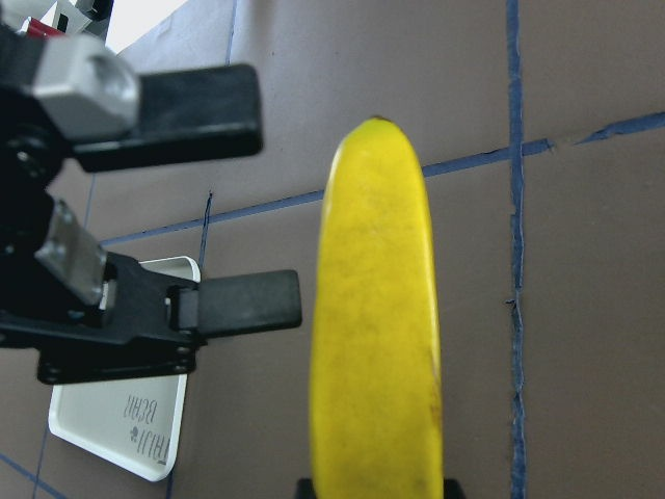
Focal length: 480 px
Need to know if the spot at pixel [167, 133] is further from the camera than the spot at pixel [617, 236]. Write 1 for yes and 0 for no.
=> 0
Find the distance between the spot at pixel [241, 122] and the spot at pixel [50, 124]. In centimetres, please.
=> Just about 4.7 centimetres.
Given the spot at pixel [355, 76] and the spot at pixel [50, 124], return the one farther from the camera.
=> the spot at pixel [355, 76]
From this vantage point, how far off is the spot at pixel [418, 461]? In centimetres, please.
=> 11.3 centimetres.
